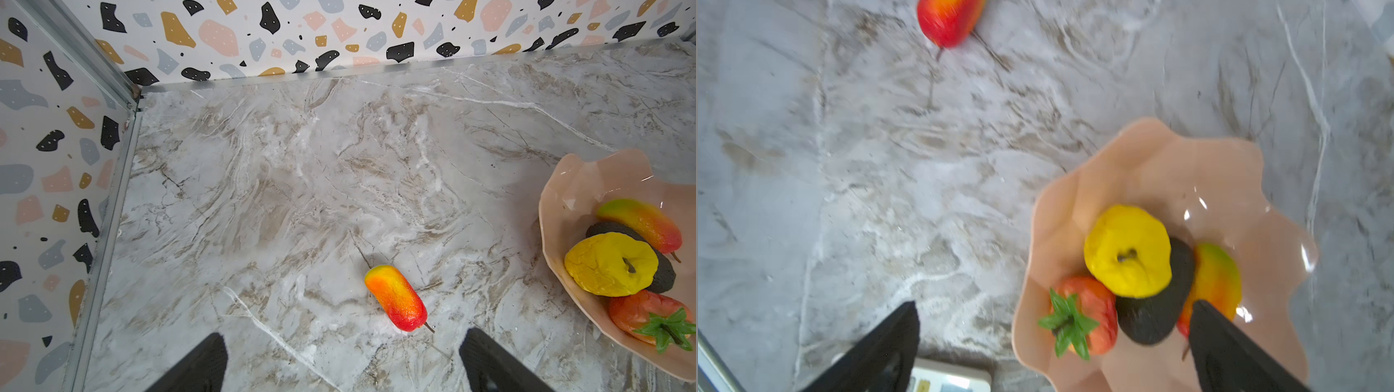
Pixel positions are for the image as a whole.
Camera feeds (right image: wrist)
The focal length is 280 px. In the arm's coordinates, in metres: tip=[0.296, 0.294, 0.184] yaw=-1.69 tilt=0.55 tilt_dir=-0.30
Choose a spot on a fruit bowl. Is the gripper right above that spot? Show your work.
Fruit bowl: pixel (1159, 152)
Where the gripper would land: (1035, 239)
Offset right in the picture ≈ 0.108 m
Offset up in the picture ≈ 0.064 m
Picture right, in the arm's axes = (cos(yaw), sin(yaw)) = (cos(-1.69), sin(-1.69)) = (-0.119, -0.993)
Picture up, in the arm's axes = (-sin(yaw), cos(yaw)) = (0.993, -0.119)
Move = offset right * picture right + offset up * picture up = 0.108 * (-0.119, -0.993) + 0.064 * (0.993, -0.119) = (0.051, -0.115) m
Goal = tip + move = (0.296, 0.294) + (0.051, -0.115) = (0.347, 0.179) m
Distance to move = sqrt(0.051^2 + (-0.115)^2) = 0.126 m
Lined up (within 0.02 m)? 0.126 >= 0.02, so no
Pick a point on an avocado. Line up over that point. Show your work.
Avocado: pixel (1148, 318)
Where the gripper would land: (1035, 239)
Offset right in the picture ≈ 0.092 m
Offset up in the picture ≈ -0.062 m
Picture right, in the arm's axes = (cos(yaw), sin(yaw)) = (cos(-1.69), sin(-1.69)) = (-0.119, -0.993)
Picture up, in the arm's axes = (-sin(yaw), cos(yaw)) = (0.993, -0.119)
Move = offset right * picture right + offset up * picture up = 0.092 * (-0.119, -0.993) + (-0.062) * (0.993, -0.119) = (-0.073, -0.084) m
Goal = tip + move = (0.296, 0.294) + (-0.073, -0.084) = (0.223, 0.210) m
Distance to move = sqrt((-0.073)^2 + (-0.084)^2) = 0.111 m
Already lined up (within 0.02 m)? 0.111 >= 0.02, so no
